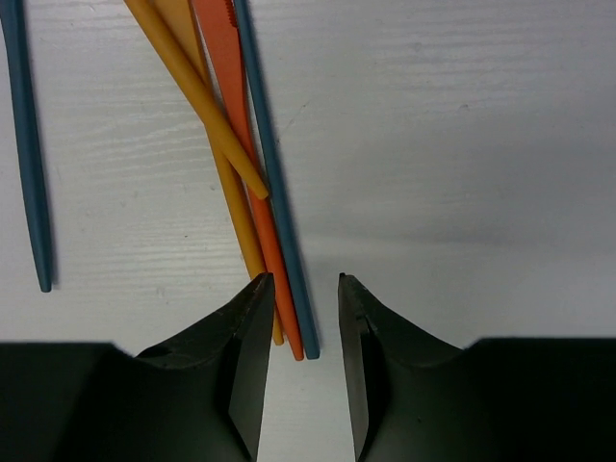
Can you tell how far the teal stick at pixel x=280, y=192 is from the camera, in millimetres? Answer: 161 millimetres.
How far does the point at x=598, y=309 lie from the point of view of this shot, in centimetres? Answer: 17.5 centimetres.
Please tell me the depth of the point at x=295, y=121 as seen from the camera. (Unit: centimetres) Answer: 15.2 centimetres.
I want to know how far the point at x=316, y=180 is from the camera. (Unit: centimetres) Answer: 16.1 centimetres.
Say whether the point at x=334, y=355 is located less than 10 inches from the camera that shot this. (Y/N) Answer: Y.
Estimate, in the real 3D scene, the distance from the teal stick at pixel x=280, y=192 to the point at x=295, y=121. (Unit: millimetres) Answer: 30 millimetres.
